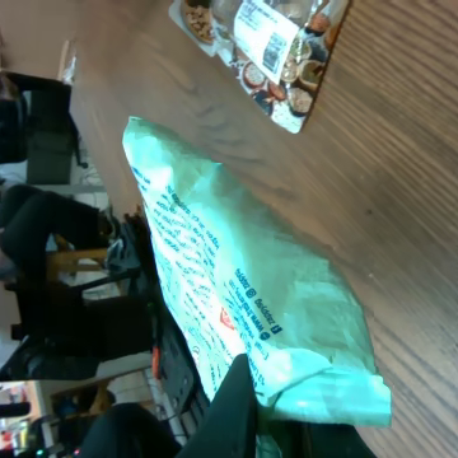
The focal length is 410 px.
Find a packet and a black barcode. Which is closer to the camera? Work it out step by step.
Packet: pixel (260, 298), depth ≈ 9.0 cm
Black barcode: pixel (276, 45), depth ≈ 26.3 cm
Depths: 9.0 < 26.3
Closer: packet
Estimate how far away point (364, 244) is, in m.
0.251
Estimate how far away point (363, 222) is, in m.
0.251
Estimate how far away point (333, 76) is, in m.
0.264
